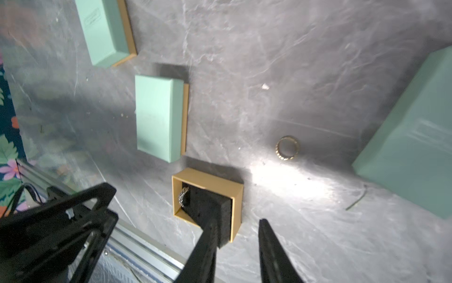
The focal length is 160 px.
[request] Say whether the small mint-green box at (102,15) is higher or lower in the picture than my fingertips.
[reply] higher
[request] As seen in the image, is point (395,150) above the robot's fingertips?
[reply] yes
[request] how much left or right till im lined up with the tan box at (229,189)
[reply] left by 0.4 cm
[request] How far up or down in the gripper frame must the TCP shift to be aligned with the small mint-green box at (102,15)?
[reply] up by 12.1 cm
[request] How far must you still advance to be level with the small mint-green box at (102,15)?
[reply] 14.2 cm
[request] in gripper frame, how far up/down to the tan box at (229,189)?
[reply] down by 2.6 cm
